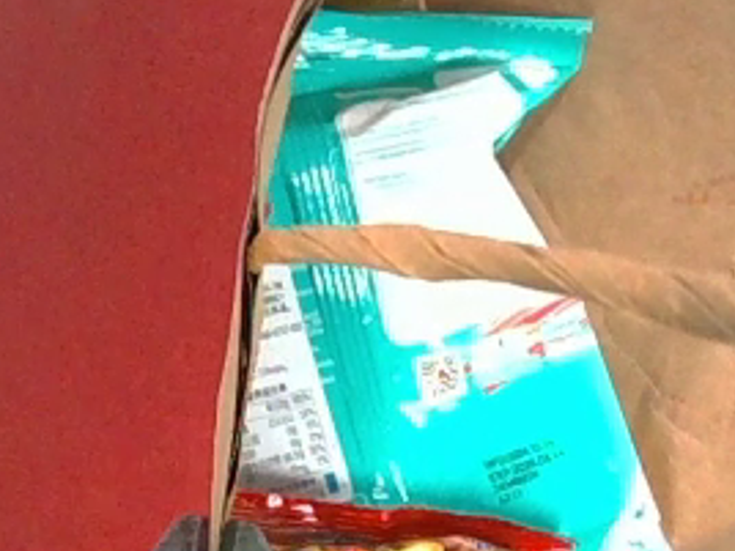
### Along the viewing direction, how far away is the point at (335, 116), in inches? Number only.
9.7

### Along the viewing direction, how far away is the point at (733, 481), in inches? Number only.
11.0

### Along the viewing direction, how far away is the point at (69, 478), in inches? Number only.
6.8

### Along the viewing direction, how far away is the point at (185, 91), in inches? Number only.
6.6

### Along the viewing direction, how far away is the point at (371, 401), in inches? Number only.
9.8

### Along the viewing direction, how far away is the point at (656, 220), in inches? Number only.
10.8

